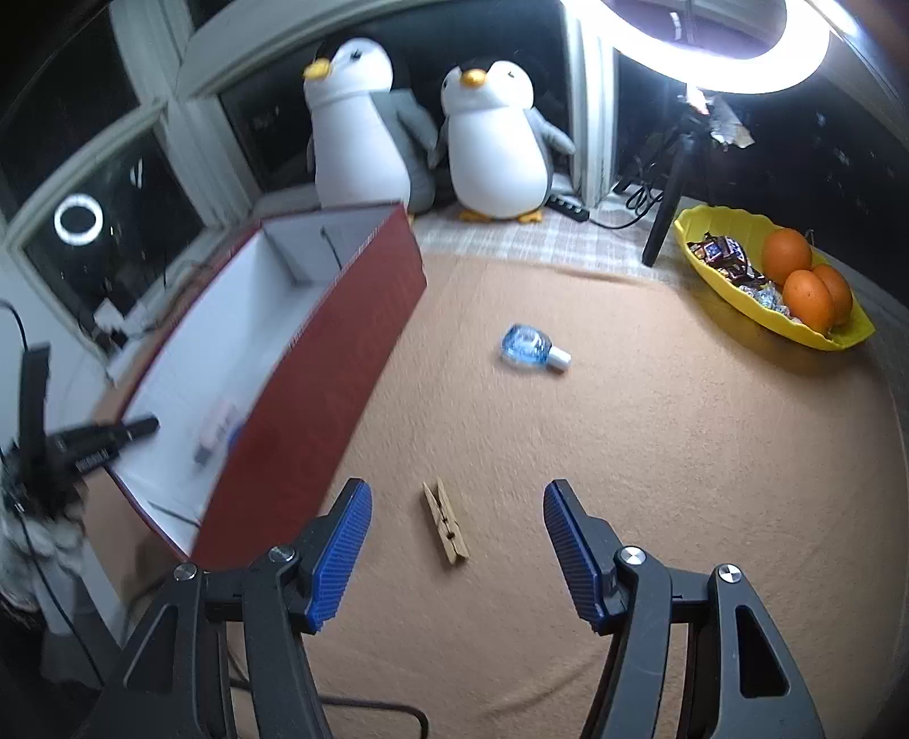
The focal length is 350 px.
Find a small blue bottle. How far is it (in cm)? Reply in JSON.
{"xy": [525, 345], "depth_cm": 27.7}
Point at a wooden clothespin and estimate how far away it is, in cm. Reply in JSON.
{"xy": [449, 532], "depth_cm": 21.3}
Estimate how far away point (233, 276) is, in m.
0.306
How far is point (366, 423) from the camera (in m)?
0.276
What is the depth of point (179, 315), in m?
0.252
